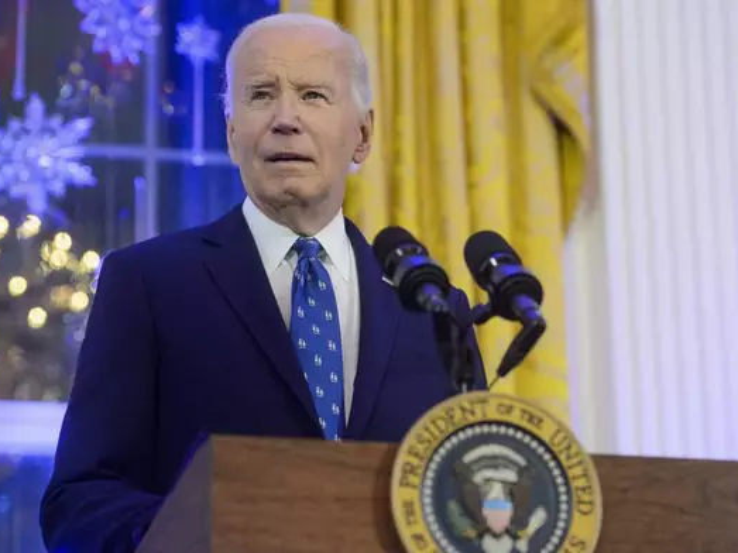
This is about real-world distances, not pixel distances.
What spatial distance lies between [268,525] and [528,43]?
3.77 m

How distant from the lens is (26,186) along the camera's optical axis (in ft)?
20.2

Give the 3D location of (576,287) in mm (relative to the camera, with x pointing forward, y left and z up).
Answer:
(6274, -470, -24)

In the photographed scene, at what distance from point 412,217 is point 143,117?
0.87 m

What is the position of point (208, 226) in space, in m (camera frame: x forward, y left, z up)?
(4.09, 0.24, 0.07)

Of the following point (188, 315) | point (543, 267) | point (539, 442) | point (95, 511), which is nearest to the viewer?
point (539, 442)

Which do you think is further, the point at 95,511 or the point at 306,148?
the point at 306,148

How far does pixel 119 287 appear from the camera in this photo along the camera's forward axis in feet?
12.6

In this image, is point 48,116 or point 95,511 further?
point 48,116

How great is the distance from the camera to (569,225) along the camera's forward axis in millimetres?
6192

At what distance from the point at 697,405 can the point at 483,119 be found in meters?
0.78

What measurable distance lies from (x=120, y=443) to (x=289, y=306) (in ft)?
1.59

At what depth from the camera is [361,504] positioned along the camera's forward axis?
256 centimetres

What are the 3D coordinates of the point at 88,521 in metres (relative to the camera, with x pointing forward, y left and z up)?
(3.10, 0.31, -0.27)

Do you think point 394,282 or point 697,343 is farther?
point 697,343

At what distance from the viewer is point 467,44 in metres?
6.09

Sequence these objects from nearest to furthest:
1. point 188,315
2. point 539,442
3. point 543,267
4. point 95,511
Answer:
point 539,442 < point 95,511 < point 188,315 < point 543,267

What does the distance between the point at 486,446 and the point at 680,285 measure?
3569mm

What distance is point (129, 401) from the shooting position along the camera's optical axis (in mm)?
3608

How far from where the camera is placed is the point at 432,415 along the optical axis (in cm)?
261

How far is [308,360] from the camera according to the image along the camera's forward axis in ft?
12.4

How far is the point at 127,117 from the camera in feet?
20.9

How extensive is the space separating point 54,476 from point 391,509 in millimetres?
965
